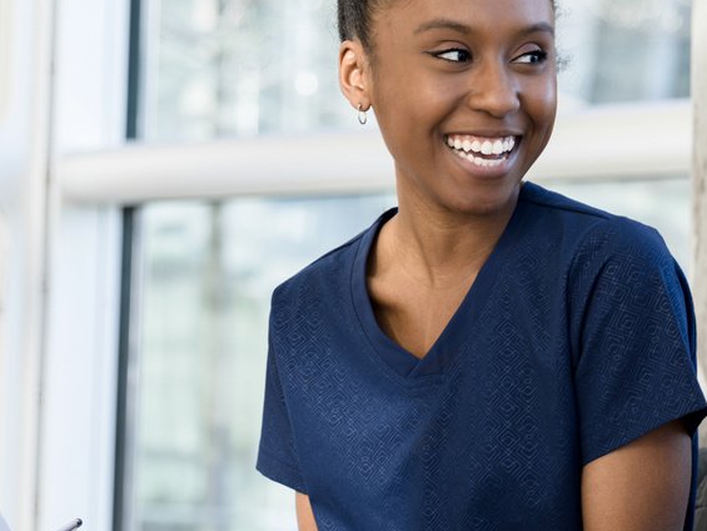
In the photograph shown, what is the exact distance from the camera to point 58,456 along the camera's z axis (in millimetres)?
4558

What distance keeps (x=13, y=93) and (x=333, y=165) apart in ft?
3.28

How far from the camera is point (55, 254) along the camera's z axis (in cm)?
456

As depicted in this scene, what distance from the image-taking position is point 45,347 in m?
4.57

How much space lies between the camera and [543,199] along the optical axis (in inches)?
73.0

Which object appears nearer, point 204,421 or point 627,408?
point 627,408

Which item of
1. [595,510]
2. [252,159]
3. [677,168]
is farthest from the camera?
[252,159]

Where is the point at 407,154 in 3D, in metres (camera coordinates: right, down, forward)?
(0.06, -0.11, 1.83)

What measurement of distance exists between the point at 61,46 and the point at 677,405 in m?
3.17

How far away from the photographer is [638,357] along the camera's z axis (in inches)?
66.7

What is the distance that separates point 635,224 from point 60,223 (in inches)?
117

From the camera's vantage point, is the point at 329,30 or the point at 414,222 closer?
the point at 414,222

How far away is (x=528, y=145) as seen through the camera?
5.92 feet

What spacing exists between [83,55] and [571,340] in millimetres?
3076

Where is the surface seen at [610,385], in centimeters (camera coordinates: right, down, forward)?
(24, 11, 169)

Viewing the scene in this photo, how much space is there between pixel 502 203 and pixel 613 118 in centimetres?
176

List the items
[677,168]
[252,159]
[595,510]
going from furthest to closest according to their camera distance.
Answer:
1. [252,159]
2. [677,168]
3. [595,510]

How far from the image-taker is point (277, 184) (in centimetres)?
412

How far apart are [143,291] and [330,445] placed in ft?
9.40

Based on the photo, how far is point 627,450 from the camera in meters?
1.67

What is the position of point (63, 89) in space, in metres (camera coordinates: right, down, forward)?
(-0.72, -0.44, 4.57)

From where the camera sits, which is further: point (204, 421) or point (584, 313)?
point (204, 421)

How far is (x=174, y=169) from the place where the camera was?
4333 mm
